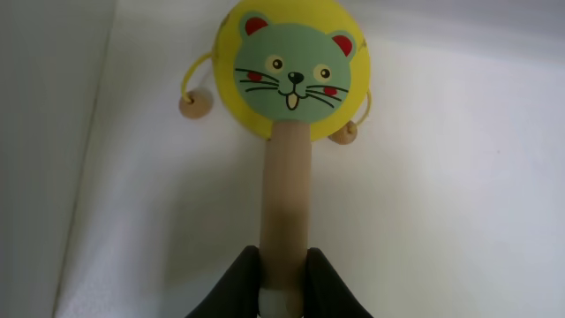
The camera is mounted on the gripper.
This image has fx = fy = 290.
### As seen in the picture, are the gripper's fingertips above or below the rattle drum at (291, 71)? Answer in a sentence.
The gripper's fingertips appear below the rattle drum at (291, 71) in the picture.

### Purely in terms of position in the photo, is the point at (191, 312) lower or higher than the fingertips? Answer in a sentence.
The point at (191, 312) is lower in the photo.

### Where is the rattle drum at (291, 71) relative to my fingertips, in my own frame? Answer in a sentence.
Using the gripper's own axes, the move from the fingertips to the rattle drum at (291, 71) is 0 cm right, 6 cm up and 2 cm forward.

